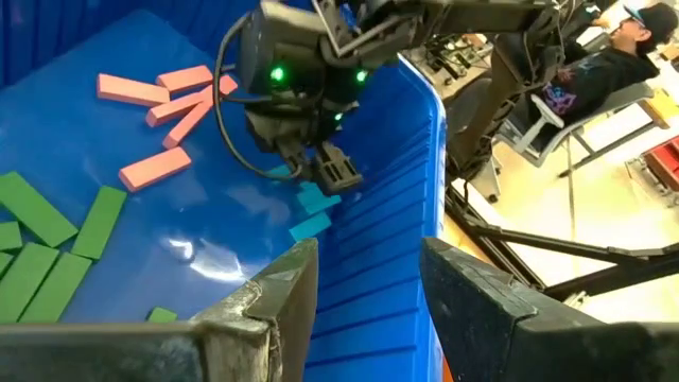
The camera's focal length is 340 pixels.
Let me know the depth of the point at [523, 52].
403 millimetres.
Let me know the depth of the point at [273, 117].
324 millimetres.
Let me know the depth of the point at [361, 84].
317 millimetres.
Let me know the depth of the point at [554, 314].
60 millimetres.
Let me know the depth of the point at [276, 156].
395 millimetres.
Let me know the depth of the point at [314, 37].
272 millimetres.
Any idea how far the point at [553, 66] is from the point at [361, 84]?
247 millimetres.
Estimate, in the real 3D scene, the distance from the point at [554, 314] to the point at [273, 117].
298 millimetres.
